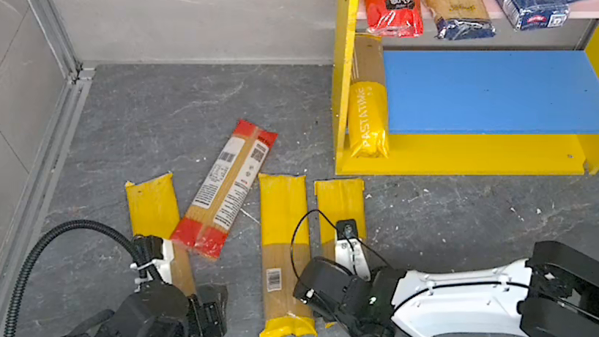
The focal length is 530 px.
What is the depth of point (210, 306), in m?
0.673
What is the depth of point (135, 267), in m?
0.647
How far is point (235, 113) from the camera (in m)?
1.138
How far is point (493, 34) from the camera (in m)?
0.684
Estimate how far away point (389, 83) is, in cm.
99.9
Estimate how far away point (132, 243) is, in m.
0.641
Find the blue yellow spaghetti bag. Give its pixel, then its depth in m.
(458, 11), 0.692 m
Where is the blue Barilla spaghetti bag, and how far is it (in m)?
(532, 1), 0.687 m
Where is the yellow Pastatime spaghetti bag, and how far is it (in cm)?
(368, 92), 93.5 cm
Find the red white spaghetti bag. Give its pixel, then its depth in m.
(229, 175), 1.005 m
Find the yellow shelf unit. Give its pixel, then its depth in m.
(446, 113), 0.941 m
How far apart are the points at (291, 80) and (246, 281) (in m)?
0.474
